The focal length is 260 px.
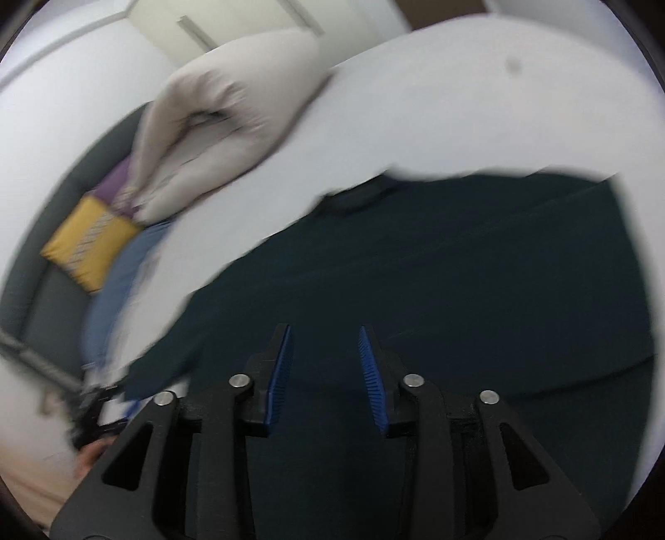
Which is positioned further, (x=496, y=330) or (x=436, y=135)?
(x=436, y=135)

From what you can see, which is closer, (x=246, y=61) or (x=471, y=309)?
(x=471, y=309)

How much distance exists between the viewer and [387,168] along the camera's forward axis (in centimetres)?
32.7

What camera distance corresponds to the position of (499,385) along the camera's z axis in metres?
0.132

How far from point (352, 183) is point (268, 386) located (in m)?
0.327

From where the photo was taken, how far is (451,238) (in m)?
0.208

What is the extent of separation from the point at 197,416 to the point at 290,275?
24.6 cm

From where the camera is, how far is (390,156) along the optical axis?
1.123ft

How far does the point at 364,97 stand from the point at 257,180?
0.346 m

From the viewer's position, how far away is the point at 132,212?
42.41 inches

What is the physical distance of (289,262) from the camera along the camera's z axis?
0.325 m

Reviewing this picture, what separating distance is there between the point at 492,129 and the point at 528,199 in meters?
0.151

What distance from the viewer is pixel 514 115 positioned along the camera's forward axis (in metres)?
0.247

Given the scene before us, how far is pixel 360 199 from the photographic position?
0.315m

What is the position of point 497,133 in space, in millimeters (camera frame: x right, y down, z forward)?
(224, -186, 249)

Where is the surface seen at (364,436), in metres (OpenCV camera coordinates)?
(0.028, 0.122, 0.166)

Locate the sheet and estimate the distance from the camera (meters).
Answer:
(457,103), 0.329 meters
